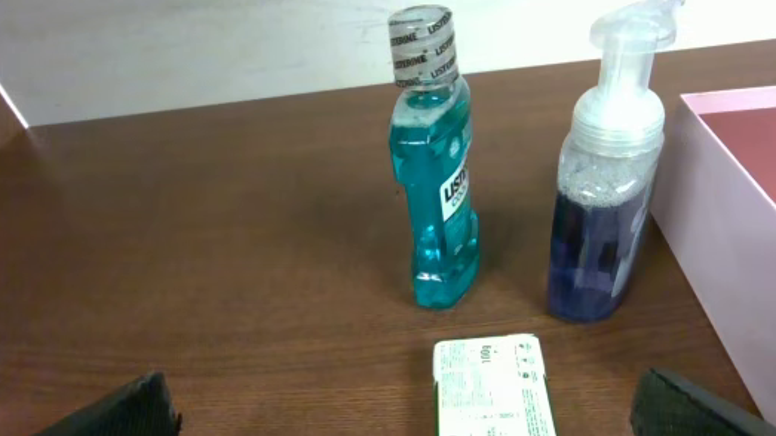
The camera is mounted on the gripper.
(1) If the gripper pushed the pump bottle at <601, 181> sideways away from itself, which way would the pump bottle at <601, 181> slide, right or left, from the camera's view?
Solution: right
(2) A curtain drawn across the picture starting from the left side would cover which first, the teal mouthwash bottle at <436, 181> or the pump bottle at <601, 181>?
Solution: the teal mouthwash bottle
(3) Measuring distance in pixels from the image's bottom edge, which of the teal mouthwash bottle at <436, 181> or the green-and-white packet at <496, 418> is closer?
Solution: the green-and-white packet
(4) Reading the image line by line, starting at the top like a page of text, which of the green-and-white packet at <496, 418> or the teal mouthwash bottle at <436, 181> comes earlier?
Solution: the teal mouthwash bottle
